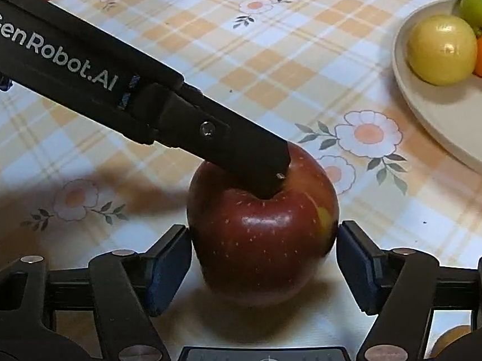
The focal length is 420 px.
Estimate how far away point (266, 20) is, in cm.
33.6
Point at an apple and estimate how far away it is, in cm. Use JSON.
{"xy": [260, 251], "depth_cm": 12.4}
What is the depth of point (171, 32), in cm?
33.9
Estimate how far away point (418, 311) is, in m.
0.069
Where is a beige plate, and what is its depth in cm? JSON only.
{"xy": [477, 119], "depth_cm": 23.4}
